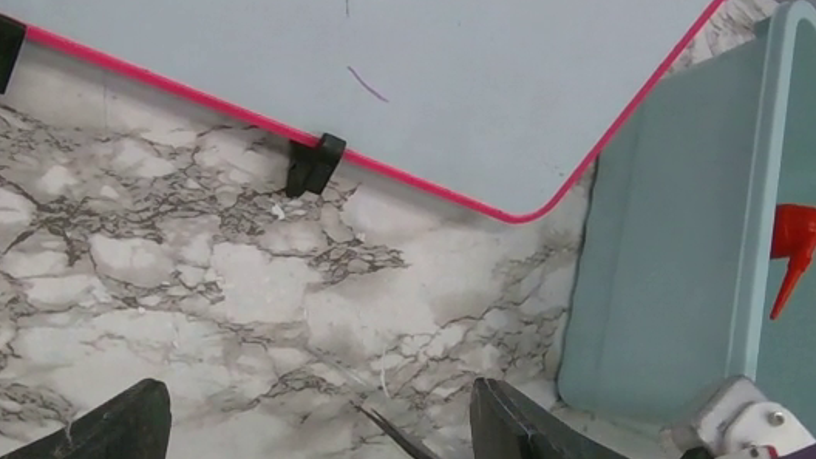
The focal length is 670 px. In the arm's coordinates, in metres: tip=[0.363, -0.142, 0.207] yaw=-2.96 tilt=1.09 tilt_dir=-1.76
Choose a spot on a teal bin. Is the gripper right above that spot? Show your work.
Teal bin: at (765, 130)
Where the gripper would land: (99, 386)
Offset right in the picture ≈ 0.331 m
Offset up in the picture ≈ 0.146 m
Picture right, in the arm's axes = (cos(yaw), sin(yaw)) = (cos(-2.96), sin(-2.96)) = (-0.984, -0.181)
Picture up, in the arm's axes = (-sin(yaw), cos(yaw)) = (0.181, -0.984)
Move = offset right · picture right + offset up · picture up = 0.331 · (-0.984, -0.181) + 0.146 · (0.181, -0.984) = (-0.299, -0.204) m
New position = tip + move = (0.363, -0.142) + (-0.299, -0.204) = (0.064, -0.346) m
Length of the move = √((-0.299)² + (-0.204)²) = 0.362 m
Lined up (within 0.02 m)? 0.362 ≥ 0.02, so no
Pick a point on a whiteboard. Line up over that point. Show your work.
Whiteboard: at (465, 47)
Where the gripper would land: (99, 386)
Offset right in the picture ≈ 0.144 m
Offset up in the picture ≈ 0.165 m
Picture right, in the arm's axes = (cos(yaw), sin(yaw)) = (cos(-2.96), sin(-2.96)) = (-0.984, -0.181)
Picture up, in the arm's axes = (-sin(yaw), cos(yaw)) = (0.181, -0.984)
Move = offset right · picture right + offset up · picture up = 0.144 · (-0.984, -0.181) + 0.165 · (0.181, -0.984) = (-0.112, -0.188) m
New position = tip + move = (0.363, -0.142) + (-0.112, -0.188) = (0.251, -0.330) m
Length of the move = √((-0.112)² + (-0.188)²) = 0.219 m
Already lined up (within 0.02 m)? 0.219 ≥ 0.02, so no
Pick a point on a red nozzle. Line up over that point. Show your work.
Red nozzle: at (801, 223)
Where the gripper would land: (99, 386)
Offset right in the picture ≈ 0.364 m
Offset up in the picture ≈ 0.095 m
Picture right, in the arm's axes = (cos(yaw), sin(yaw)) = (cos(-2.96), sin(-2.96)) = (-0.984, -0.181)
Picture up, in the arm's axes = (-sin(yaw), cos(yaw)) = (0.181, -0.984)
Move = offset right · picture right + offset up · picture up = 0.364 · (-0.984, -0.181) + 0.095 · (0.181, -0.984) = (-0.341, -0.159) m
New position = tip + move = (0.363, -0.142) + (-0.341, -0.159) = (0.022, -0.301) m
Length of the move = √((-0.341)² + (-0.159)²) = 0.376 m
Already lined up (within 0.02 m)? 0.376 ≥ 0.02, so no
